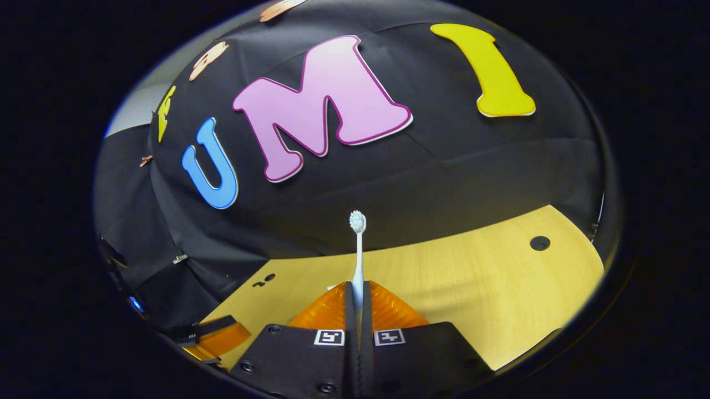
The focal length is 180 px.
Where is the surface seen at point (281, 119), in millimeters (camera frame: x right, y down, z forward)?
(-154, -203, 312)

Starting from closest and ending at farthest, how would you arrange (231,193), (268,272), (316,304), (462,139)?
1. (316,304)
2. (462,139)
3. (231,193)
4. (268,272)

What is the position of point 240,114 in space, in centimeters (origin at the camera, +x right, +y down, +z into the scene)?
(-27.8, -24.9, 31.4)

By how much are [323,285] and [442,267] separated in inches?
12.10

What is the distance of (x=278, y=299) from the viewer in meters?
0.427

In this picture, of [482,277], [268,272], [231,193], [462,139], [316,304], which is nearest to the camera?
[316,304]

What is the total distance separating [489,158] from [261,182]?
0.533m

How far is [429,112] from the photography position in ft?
0.859

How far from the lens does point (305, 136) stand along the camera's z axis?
1.071 ft

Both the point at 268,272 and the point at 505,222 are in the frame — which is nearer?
the point at 505,222

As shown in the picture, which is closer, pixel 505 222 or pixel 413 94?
pixel 413 94

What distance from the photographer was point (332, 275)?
468 mm

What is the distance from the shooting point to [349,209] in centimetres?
41.8

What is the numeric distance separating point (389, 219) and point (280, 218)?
1.006ft

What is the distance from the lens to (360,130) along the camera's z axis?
0.305 meters

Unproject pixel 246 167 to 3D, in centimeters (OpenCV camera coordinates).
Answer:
(-28.1, -10.9, 39.4)

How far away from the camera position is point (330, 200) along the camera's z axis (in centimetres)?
41.2

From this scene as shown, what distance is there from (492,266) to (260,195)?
0.582 m

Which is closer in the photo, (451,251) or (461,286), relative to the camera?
(461,286)

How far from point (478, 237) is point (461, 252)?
2.64 inches

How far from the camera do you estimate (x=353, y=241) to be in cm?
49.0

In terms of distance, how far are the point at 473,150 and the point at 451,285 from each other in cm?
29.6

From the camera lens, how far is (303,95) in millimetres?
280
